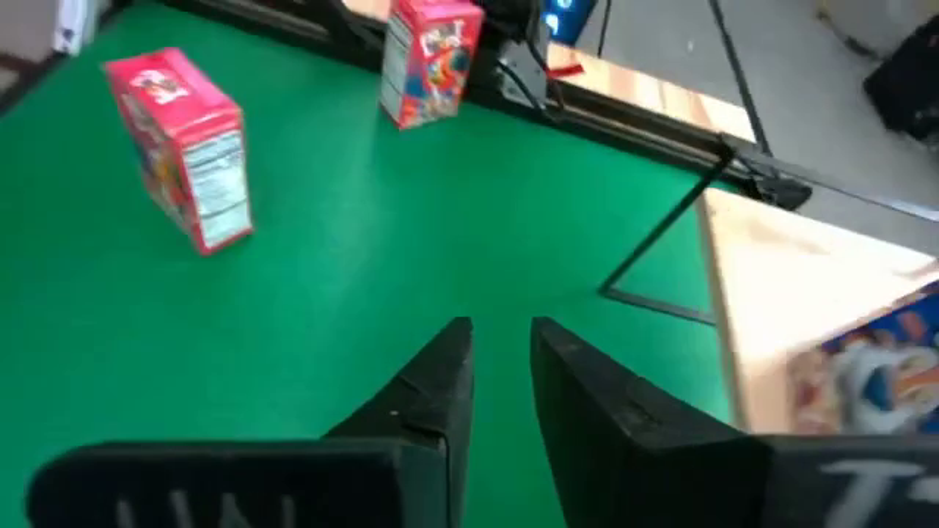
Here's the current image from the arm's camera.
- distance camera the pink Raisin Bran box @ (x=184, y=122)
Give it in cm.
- 27.1 cm
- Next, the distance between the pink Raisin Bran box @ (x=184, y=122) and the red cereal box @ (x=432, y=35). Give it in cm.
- 22.5 cm
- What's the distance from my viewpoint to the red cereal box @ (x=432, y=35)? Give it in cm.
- 41.2 cm
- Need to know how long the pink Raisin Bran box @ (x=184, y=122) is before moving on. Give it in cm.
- 13.3 cm
